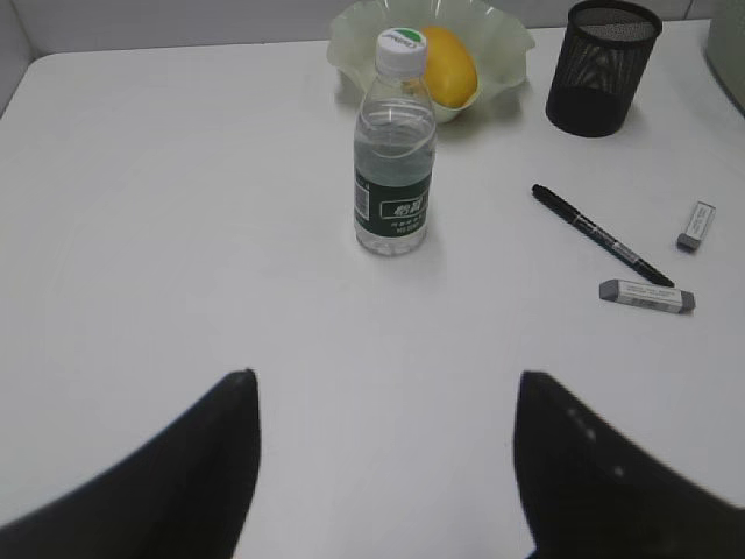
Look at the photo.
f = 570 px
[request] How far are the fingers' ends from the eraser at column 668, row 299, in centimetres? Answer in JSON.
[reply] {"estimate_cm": 37.5}
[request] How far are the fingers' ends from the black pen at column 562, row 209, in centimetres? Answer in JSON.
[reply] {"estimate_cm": 41.3}
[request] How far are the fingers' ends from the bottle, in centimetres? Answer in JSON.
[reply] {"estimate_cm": 28.3}
